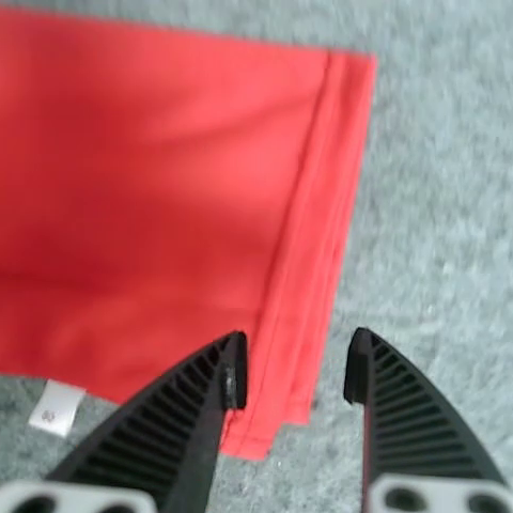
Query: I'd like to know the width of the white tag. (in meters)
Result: 0.015
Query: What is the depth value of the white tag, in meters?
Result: 0.182
